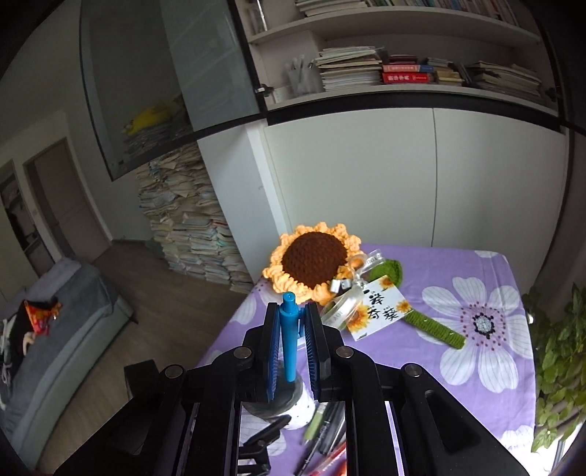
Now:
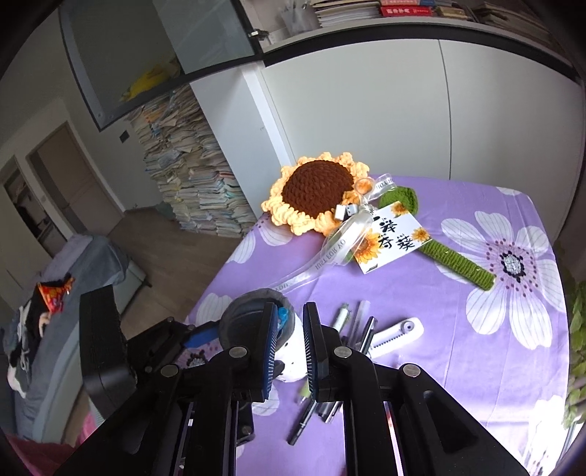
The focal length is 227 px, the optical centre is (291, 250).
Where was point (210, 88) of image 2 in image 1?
[213, 141]
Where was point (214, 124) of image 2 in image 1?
[214, 177]
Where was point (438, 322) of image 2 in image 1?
hidden
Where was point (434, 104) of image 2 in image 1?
[422, 170]
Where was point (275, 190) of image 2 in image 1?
[275, 258]
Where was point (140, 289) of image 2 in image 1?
[126, 324]
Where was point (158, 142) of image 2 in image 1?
[155, 181]
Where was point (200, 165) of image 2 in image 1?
[194, 211]
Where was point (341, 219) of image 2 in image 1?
[336, 291]
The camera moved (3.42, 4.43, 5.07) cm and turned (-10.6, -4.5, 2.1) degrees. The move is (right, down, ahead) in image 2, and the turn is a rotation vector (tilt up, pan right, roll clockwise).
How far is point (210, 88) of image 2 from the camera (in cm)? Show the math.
Match in image 1: (213, 141)
Lens distortion: too large to triangulate
Depth ≈ 56.8 cm
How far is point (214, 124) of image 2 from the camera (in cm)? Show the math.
Match in image 1: (214, 177)
Lens distortion: too large to triangulate
Depth ≈ 68.2 cm
